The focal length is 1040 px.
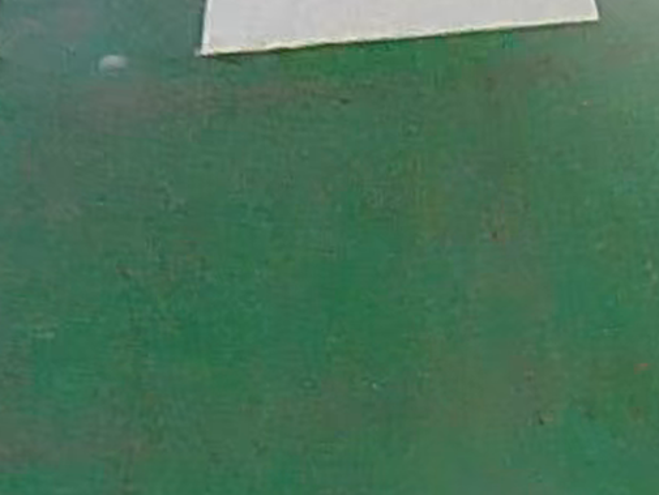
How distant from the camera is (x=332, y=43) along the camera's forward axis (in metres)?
0.88

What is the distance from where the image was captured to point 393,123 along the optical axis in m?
0.82

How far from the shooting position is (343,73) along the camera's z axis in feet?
2.80

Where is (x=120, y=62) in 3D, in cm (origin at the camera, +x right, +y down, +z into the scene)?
(-17.2, -15.5, 88.4)

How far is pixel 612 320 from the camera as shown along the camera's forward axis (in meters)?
0.69

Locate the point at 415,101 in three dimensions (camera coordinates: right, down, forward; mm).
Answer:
(70, -117, 830)

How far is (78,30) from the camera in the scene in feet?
3.01

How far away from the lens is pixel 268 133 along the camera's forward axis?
2.715 feet

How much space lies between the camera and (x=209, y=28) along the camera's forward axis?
896mm

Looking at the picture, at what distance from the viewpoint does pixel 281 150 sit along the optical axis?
817mm

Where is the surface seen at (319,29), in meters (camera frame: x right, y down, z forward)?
(-0.008, -0.185, 0.883)

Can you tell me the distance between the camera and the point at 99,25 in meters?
0.91

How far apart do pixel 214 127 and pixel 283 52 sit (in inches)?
3.67
